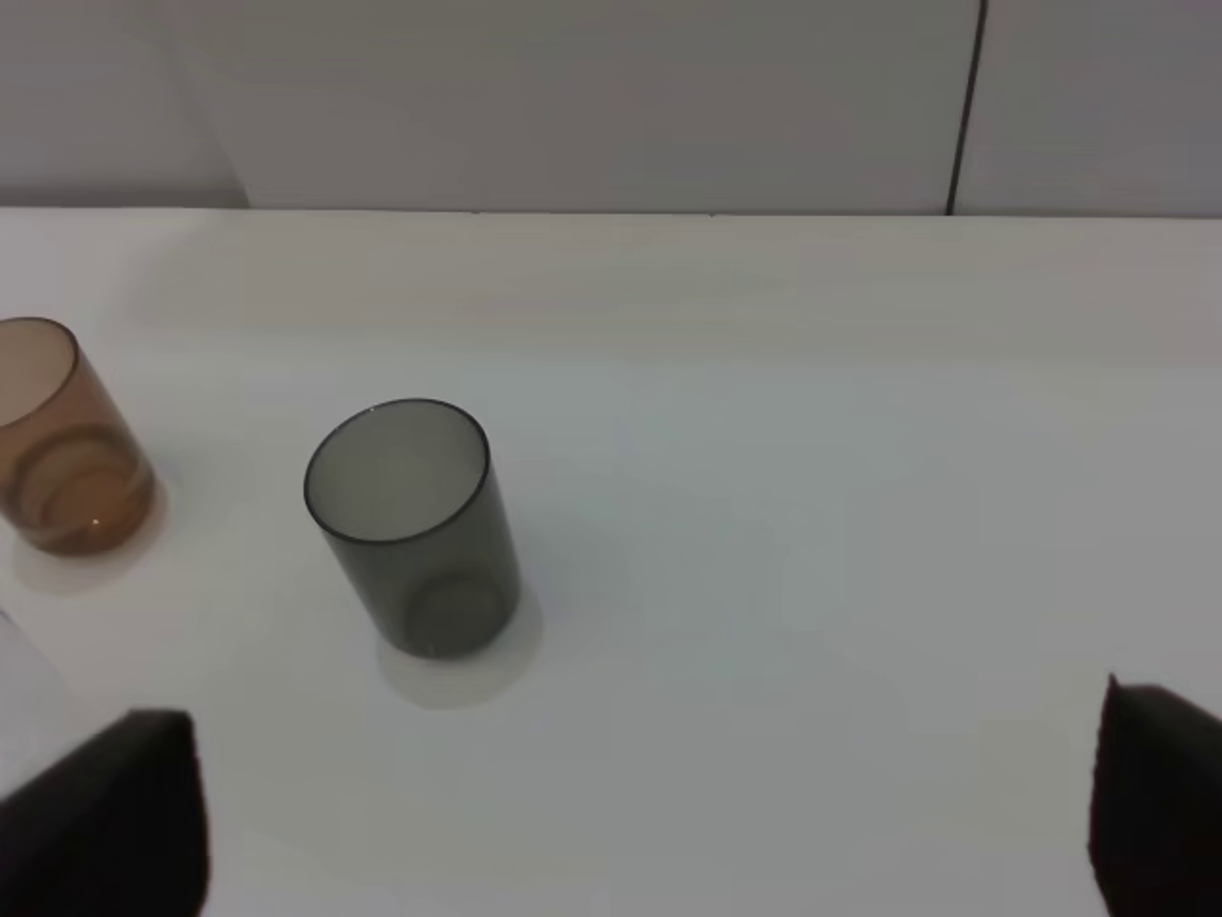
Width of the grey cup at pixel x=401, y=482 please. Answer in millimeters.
61 millimeters
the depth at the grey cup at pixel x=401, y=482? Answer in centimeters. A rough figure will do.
45 centimeters
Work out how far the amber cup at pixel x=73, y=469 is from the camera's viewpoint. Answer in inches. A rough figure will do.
20 inches
